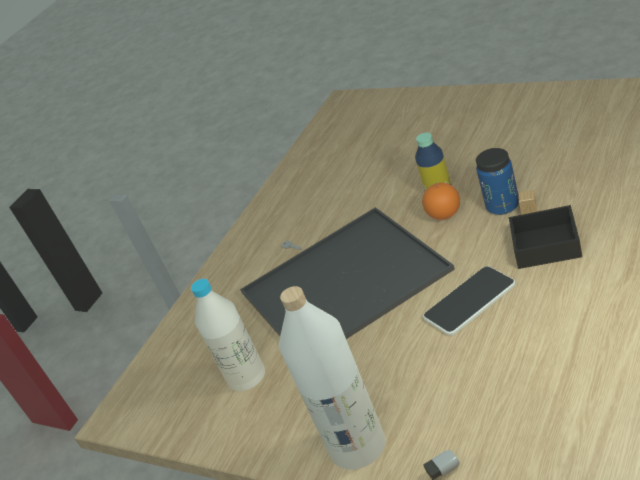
estimated 3D distance, the bottle at (329, 382) to the jar at (497, 181) - 0.6 m.
measured depth of the bottle at (329, 382) - 1.2 m.
lens-to-jar distance - 1.6 m.
